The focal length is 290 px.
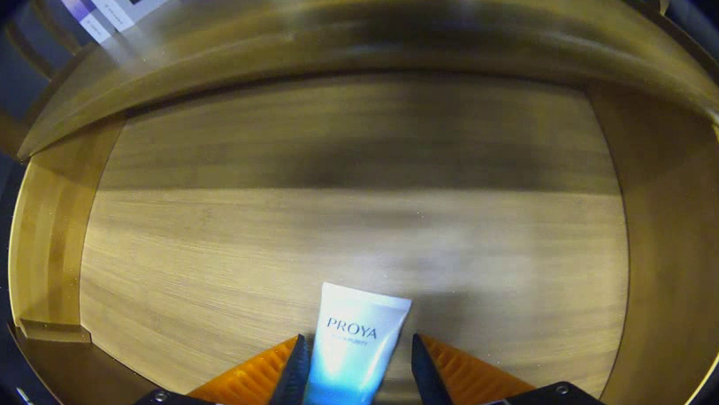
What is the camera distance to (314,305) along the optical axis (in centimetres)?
15.8

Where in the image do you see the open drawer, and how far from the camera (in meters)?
[240,261], 0.174 meters

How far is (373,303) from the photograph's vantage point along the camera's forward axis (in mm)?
145

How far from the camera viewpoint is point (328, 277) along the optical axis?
0.538 feet

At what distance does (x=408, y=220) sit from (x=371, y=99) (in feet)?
0.37

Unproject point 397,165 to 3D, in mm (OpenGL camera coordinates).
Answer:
(25, 27, -186)

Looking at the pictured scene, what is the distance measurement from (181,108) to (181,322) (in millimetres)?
229

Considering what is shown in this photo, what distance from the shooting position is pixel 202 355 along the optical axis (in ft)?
0.49

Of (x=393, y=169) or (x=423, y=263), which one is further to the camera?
(x=393, y=169)

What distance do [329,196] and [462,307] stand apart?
0.11 meters

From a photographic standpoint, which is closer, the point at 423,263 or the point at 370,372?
the point at 370,372

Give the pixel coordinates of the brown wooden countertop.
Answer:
(400, 4)

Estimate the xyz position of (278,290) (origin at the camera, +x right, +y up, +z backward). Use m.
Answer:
(-0.050, -0.061, -0.164)

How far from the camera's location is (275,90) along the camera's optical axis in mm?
228

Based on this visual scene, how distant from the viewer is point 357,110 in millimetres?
208

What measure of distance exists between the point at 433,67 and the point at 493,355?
0.24m

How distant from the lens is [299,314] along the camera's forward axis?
0.515 ft

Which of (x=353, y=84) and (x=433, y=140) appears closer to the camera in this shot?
(x=433, y=140)

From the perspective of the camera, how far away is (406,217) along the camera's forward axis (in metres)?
0.17
